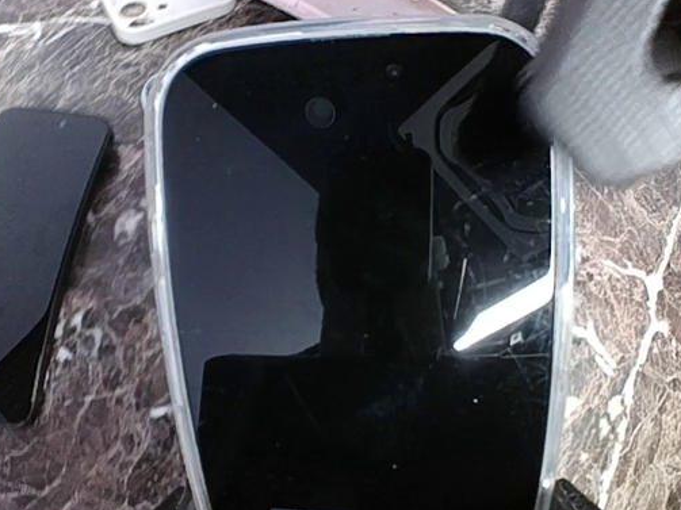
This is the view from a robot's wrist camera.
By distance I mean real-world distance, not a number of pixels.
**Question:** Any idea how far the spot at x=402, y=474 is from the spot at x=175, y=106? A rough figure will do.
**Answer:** That's roughly 8 centimeters.

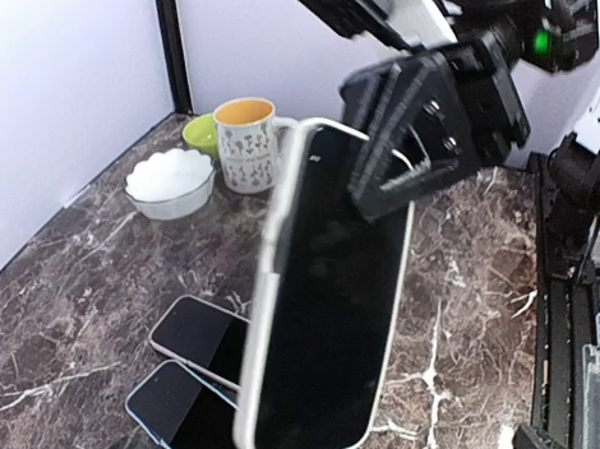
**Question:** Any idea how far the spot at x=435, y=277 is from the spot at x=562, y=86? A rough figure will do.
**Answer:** That's roughly 42 centimeters.

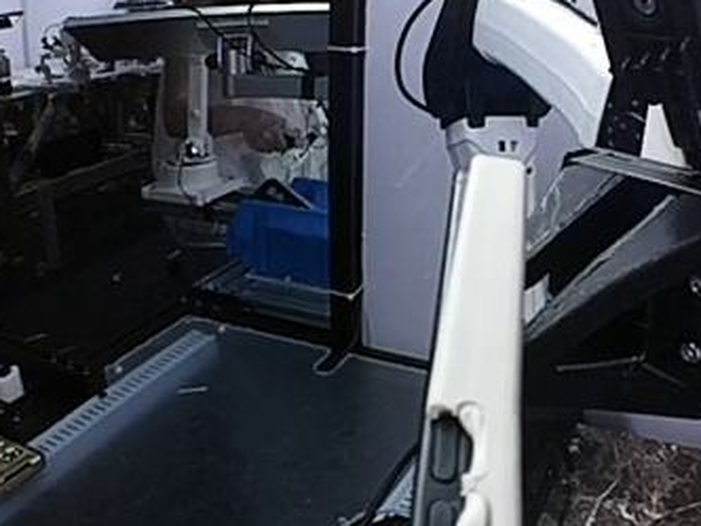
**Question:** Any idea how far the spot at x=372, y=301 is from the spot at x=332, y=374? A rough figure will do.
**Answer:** That's roughly 10 centimeters.

